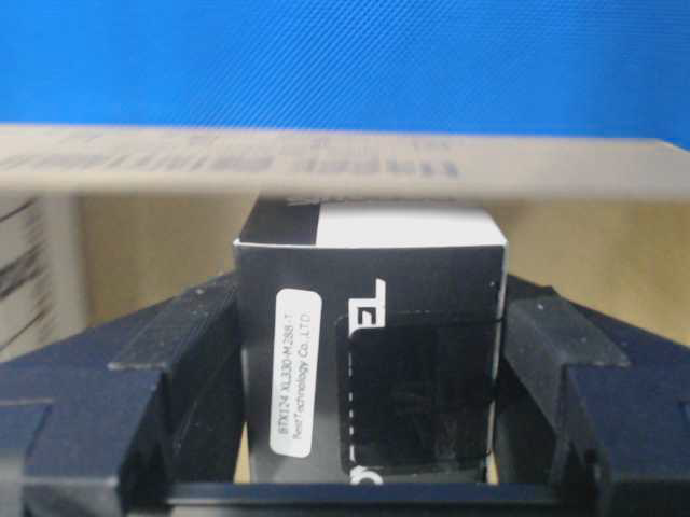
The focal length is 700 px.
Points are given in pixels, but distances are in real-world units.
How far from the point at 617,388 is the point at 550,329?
2.2 cm

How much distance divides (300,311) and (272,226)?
18 mm

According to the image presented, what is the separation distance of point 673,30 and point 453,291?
0.109 meters

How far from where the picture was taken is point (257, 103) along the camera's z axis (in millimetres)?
189

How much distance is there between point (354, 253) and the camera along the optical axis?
0.394ft

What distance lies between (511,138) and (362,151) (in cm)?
4.7

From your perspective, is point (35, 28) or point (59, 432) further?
point (35, 28)

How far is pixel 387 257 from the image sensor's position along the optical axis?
4.73 inches

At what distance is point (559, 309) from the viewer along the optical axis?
0.116 meters

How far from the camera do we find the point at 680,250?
0.203m

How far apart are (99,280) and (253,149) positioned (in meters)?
0.074

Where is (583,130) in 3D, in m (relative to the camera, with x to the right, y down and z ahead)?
(0.066, -0.037, 0.190)

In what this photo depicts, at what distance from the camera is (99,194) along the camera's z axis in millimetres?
198

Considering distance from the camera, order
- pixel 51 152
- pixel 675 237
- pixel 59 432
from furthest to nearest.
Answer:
pixel 675 237 > pixel 51 152 > pixel 59 432

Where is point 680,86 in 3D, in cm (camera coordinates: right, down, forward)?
(9.0, -4.8, 18.5)

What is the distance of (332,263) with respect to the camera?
121 millimetres

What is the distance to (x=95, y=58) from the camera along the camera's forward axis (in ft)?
0.607

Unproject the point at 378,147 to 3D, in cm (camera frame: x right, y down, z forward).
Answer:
(0.9, -2.9, 17.0)

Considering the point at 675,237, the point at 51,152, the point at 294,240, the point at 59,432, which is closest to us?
the point at 59,432

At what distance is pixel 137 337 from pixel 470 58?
0.122m

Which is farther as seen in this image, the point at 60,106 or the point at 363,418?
the point at 60,106

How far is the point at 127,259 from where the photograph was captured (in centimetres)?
20.6

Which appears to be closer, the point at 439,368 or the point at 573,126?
the point at 439,368
